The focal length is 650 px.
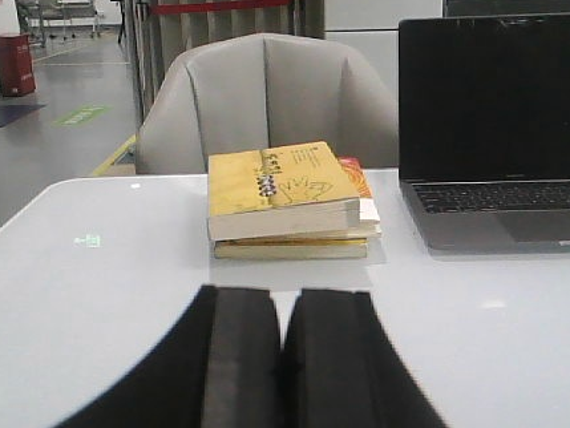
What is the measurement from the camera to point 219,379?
3.49 inches

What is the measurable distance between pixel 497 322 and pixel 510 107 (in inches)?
15.03

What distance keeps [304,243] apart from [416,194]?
209mm

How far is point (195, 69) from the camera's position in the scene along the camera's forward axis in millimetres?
1151

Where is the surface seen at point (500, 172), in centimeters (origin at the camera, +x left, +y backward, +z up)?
(-27.4, -83.1, 5.4)

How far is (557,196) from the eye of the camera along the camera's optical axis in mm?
768

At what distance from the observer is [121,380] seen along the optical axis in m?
0.087

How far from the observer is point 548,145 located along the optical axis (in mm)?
824

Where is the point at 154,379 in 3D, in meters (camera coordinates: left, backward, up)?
(0.017, -0.087, -0.022)

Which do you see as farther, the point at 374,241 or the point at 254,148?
the point at 254,148

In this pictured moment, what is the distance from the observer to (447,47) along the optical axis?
2.624 ft

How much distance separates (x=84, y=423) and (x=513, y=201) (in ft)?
2.414

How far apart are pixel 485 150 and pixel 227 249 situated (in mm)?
379

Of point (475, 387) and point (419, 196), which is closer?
point (475, 387)

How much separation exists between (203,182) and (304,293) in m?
0.782

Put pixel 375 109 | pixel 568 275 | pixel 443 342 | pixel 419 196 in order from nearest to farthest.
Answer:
pixel 443 342 < pixel 568 275 < pixel 419 196 < pixel 375 109

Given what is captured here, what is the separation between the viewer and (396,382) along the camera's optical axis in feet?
0.297

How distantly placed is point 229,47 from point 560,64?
591 mm

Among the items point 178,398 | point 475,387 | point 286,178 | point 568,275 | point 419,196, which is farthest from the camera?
point 419,196

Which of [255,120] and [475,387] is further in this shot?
[255,120]

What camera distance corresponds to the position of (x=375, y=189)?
84.0cm

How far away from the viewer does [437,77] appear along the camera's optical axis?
2.649 ft

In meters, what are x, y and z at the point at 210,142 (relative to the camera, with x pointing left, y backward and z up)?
(0.133, -1.160, 0.127)
